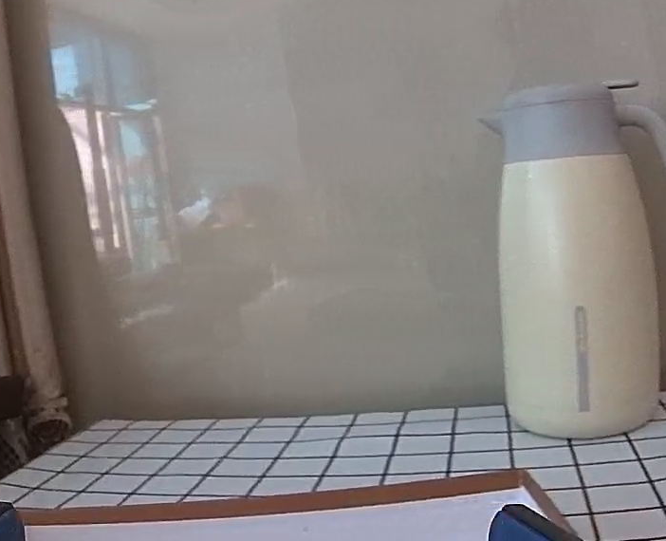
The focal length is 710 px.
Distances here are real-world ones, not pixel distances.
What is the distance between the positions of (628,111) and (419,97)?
21.1 centimetres

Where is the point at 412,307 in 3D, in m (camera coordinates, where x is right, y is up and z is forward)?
(0.077, -0.035, 0.682)

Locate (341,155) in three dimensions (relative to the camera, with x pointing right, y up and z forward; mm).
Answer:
(9, 112, 686)

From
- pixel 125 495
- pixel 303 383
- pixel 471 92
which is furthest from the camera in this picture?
pixel 303 383

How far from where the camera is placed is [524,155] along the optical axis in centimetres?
53.6

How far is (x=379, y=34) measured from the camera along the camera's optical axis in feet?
2.189

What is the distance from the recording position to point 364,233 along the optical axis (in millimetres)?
687

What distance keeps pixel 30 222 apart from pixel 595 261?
58.2 cm

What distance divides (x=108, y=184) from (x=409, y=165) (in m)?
0.323

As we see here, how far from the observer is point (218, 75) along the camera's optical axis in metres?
0.706

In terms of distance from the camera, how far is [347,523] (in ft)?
1.185

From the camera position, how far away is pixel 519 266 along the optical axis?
53.8cm

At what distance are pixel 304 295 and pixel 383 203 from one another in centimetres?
12.1

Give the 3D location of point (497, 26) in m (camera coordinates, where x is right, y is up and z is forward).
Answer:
(0.161, 0.235, 0.643)

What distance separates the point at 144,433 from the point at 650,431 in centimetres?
46.8

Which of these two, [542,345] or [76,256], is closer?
[542,345]

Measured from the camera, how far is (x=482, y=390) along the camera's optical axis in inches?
26.44

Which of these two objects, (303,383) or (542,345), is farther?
(303,383)

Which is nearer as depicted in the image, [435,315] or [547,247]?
[547,247]

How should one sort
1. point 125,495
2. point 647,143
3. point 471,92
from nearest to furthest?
point 125,495 → point 647,143 → point 471,92

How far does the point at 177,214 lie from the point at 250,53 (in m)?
0.184

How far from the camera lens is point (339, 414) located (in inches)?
26.14

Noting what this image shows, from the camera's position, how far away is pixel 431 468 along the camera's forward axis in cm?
50.6
